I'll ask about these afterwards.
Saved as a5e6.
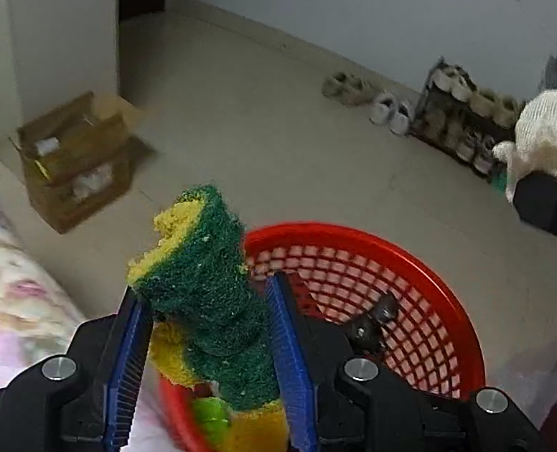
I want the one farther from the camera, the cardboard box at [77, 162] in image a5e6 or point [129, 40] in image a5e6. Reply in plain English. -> Looking at the cardboard box at [77, 162] in image a5e6 and point [129, 40] in image a5e6, the one further back is point [129, 40] in image a5e6.
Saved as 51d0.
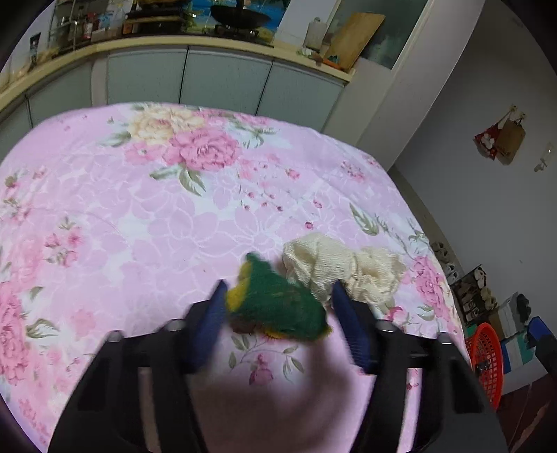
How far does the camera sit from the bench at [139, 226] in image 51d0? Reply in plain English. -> The photo places the bench at [139, 226] in image 51d0 at a depth of 0.13 m.
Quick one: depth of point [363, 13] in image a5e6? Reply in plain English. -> The camera is separated from point [363, 13] in image a5e6 by 1.76 m.
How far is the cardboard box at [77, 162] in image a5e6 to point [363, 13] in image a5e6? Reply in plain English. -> Measured point to point, the cardboard box at [77, 162] in image a5e6 and point [363, 13] in image a5e6 are 1.40 m apart.
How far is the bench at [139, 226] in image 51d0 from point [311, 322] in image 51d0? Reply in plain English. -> The segment joining the bench at [139, 226] in image 51d0 and point [311, 322] in image 51d0 has a length of 0.13 m.
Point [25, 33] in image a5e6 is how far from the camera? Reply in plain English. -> Looking through the camera, point [25, 33] in image a5e6 is about 0.80 m away.
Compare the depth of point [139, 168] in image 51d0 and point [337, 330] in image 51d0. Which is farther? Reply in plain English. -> Of point [139, 168] in image 51d0 and point [337, 330] in image 51d0, the one with the larger depth is point [139, 168] in image 51d0.
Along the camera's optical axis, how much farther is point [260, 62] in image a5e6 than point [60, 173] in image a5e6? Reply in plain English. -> Relative to point [60, 173] in image a5e6, point [260, 62] in image a5e6 is further back by 0.96 m.
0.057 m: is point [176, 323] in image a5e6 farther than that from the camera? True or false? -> true
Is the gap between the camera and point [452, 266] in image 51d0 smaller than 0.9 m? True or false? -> false
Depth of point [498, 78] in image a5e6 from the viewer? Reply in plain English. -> The estimated depth of point [498, 78] in image a5e6 from the camera is 1.59 m.
